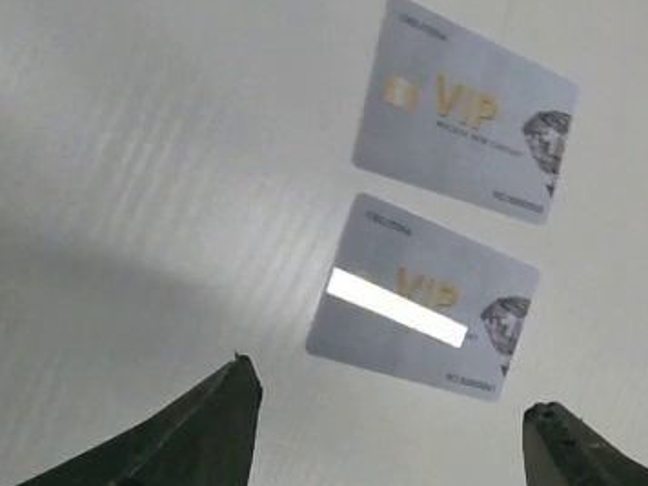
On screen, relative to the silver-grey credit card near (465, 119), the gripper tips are lower.
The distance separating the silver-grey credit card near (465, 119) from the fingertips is 13.0 centimeters.
